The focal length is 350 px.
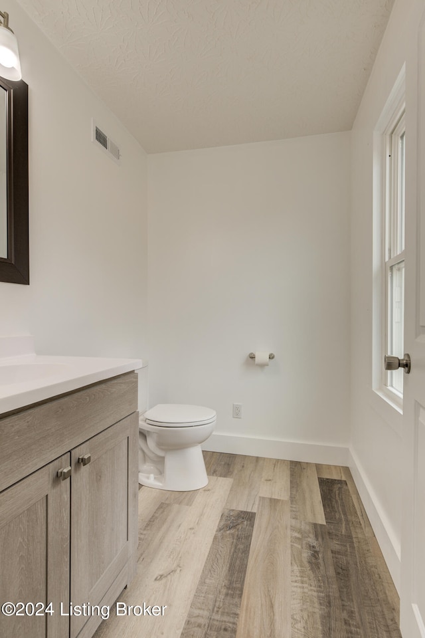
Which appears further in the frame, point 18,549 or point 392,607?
point 392,607

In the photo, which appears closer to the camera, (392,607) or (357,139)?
(392,607)

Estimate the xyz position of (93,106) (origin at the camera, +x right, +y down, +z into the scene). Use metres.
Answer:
(-0.66, -1.18, 1.96)

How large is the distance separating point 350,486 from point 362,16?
2341 millimetres

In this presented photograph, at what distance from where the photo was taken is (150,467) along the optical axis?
85.6 inches

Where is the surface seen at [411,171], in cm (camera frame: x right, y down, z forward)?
(56, -41, 99)

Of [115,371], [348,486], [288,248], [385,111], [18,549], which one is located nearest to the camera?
[18,549]

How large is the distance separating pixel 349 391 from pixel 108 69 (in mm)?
2374

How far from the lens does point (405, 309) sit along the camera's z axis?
1053 mm

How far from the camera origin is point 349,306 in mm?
2402

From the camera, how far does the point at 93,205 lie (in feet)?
6.48

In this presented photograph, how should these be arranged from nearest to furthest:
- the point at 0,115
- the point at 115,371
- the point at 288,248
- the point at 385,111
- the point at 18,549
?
the point at 18,549 < the point at 115,371 < the point at 0,115 < the point at 385,111 < the point at 288,248

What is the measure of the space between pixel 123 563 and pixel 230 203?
2231 mm

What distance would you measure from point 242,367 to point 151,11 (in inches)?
80.2

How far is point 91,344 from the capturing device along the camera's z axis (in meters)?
1.95

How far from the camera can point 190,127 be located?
234 cm

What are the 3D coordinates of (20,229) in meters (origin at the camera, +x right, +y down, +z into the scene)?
(-0.78, -0.36, 1.43)

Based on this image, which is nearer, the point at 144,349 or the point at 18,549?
the point at 18,549

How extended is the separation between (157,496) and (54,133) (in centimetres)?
193

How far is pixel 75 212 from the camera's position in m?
1.81

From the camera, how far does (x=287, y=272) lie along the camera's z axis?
2.51 metres

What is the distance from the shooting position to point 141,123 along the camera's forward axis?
90.1 inches

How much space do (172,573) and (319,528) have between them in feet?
2.38
